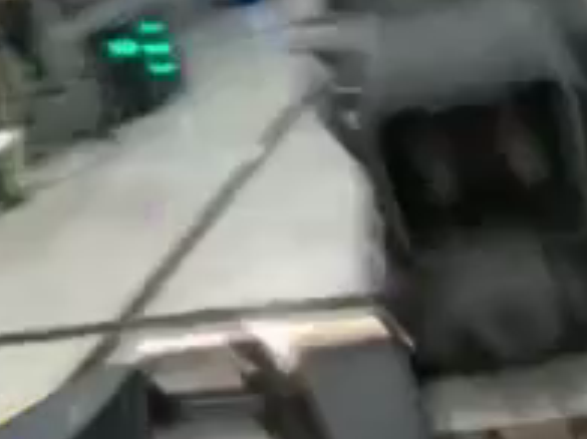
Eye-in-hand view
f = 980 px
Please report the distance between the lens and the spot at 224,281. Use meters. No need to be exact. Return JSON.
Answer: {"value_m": 2.96}
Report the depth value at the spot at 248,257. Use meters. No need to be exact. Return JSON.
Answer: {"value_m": 3.07}
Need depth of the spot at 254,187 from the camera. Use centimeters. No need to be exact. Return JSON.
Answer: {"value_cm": 362}
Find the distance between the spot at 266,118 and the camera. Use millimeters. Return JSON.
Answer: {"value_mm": 4280}
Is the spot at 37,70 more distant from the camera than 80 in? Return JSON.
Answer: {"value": true}
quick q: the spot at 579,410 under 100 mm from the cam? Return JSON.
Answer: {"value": false}
